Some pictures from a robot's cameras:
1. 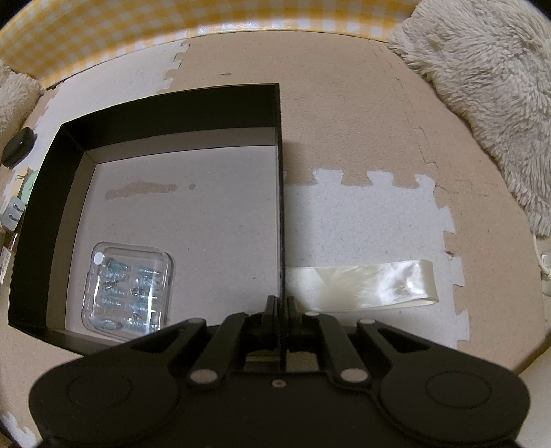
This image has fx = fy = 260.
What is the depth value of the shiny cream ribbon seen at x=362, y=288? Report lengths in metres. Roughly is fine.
Roughly 0.17 m from the viewpoint.
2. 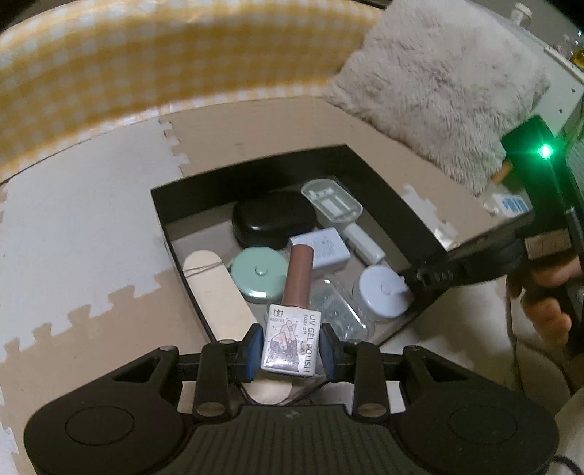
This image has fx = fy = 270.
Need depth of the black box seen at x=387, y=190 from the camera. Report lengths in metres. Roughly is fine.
0.24 m.
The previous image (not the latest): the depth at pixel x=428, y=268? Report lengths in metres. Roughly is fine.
It's roughly 0.17 m from the lens.
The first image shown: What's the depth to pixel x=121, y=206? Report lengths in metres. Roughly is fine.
Roughly 0.20 m.
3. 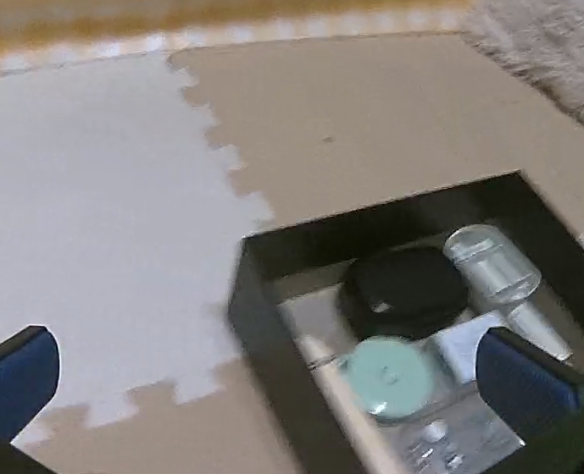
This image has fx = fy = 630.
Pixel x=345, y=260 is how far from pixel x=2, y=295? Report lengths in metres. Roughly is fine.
About 0.20 m apart.
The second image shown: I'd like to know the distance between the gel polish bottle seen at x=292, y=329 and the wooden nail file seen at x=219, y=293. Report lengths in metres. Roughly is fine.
Somewhere around 0.08 m.
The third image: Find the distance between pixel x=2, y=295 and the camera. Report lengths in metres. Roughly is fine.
The depth is 0.34 m.
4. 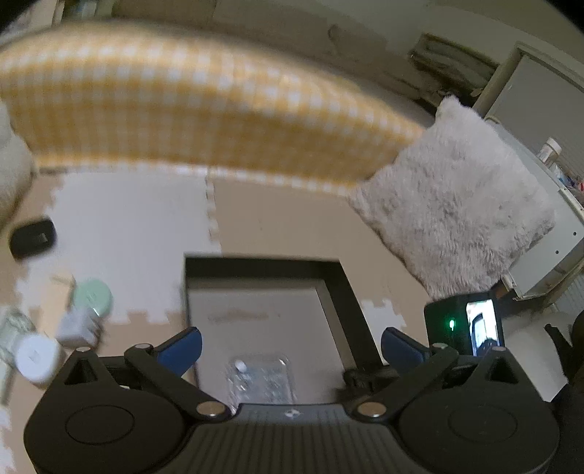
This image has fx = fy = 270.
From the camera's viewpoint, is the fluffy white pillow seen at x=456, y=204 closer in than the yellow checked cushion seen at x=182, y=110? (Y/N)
N.
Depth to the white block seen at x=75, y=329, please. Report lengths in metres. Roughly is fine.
0.20 m, roughly.
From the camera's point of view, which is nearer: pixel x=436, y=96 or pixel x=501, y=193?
The closer one is pixel x=501, y=193.
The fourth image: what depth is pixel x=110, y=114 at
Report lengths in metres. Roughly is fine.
0.31 m or so.
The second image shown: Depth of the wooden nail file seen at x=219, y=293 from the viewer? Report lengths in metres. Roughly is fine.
Maybe 0.21 m.
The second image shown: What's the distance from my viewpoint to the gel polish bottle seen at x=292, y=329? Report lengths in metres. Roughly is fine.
Maybe 0.15 m.
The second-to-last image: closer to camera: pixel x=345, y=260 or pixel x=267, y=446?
pixel x=267, y=446
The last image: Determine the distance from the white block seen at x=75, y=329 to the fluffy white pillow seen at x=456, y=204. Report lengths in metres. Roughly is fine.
About 0.60 m apart.
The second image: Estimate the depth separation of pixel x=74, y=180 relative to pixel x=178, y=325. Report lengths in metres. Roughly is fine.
It's 0.06 m farther away.
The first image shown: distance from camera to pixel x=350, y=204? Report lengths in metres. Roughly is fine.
The depth is 0.20 m.
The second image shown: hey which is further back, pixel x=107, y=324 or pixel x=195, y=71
Pixel x=195, y=71 is more distant.
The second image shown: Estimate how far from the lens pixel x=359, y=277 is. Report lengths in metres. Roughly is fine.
That's 0.24 m.
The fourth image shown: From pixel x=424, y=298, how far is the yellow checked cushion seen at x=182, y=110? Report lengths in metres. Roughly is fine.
Just about 0.56 m.
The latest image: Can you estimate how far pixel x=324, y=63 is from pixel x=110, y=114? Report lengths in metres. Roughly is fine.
1.37 m or so.
